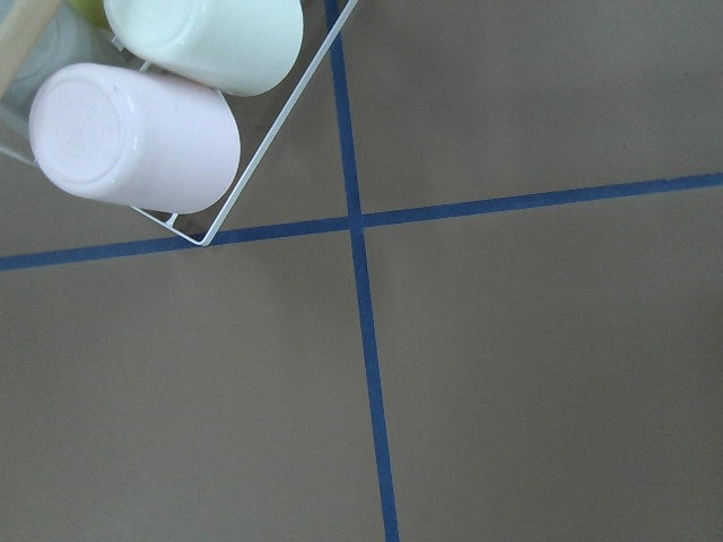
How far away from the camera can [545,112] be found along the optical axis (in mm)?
389

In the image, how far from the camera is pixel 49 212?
1.259 feet

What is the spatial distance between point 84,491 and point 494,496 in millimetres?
297

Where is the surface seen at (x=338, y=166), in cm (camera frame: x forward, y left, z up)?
(38.7, 1.7, 7.9)

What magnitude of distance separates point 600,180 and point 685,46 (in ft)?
0.40

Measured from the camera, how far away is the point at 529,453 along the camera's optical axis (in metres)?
0.38

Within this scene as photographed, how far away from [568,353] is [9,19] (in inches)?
14.84

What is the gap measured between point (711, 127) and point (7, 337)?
0.54m

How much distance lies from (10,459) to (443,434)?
31.4 centimetres

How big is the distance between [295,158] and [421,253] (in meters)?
0.12

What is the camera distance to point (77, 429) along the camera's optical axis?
380mm

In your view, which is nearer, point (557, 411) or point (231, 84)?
point (231, 84)

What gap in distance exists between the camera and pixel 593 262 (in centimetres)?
38.5

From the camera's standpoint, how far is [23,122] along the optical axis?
249mm

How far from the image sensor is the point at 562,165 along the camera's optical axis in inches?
15.26

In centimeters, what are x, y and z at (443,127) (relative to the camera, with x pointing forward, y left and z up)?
(38.8, -6.0, 10.9)

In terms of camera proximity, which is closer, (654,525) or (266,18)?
(266,18)

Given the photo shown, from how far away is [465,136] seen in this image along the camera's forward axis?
1.273 feet

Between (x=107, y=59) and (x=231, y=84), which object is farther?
(x=231, y=84)

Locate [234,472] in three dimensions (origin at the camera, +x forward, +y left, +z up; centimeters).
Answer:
(38.0, 9.2, -14.4)

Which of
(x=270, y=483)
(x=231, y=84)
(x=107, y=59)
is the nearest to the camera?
(x=107, y=59)

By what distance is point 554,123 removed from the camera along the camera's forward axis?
389 mm

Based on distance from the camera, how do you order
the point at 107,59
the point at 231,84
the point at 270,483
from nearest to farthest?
the point at 107,59, the point at 231,84, the point at 270,483
